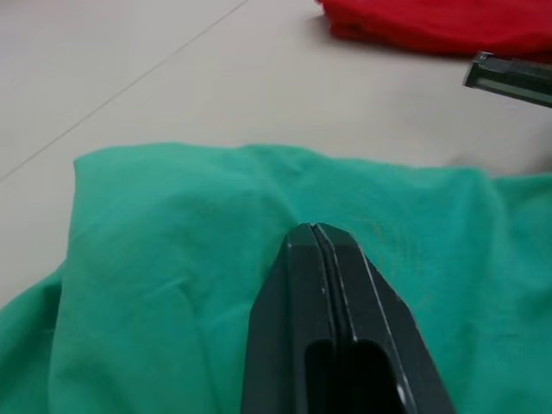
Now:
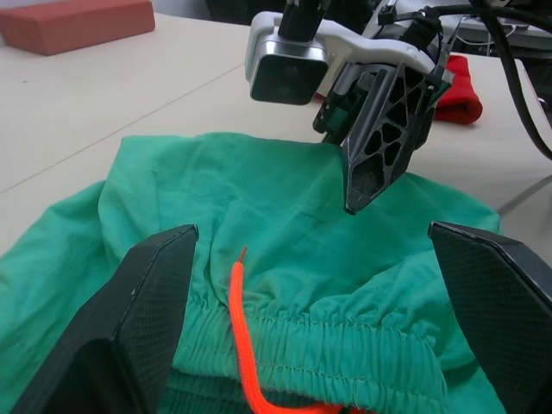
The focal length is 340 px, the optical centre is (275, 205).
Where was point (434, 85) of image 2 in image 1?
moved
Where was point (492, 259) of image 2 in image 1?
on the gripper
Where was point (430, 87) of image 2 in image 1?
moved
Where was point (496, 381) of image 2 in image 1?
on the gripper
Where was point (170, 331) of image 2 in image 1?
on the gripper
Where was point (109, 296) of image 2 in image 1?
on the gripper
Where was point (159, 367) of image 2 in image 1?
on the gripper
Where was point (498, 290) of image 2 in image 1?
on the gripper
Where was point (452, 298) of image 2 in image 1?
on the gripper
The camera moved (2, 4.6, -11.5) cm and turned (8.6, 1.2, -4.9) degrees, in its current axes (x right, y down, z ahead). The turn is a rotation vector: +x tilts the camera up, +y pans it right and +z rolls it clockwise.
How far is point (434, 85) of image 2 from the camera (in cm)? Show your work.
Same point in image 1: it moved, so can't triangulate
Depth by eye ~ 16.7 cm
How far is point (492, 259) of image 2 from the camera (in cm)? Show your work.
Same point in image 1: it moves with the camera, so can't triangulate
Depth by eye ~ 7.2 cm
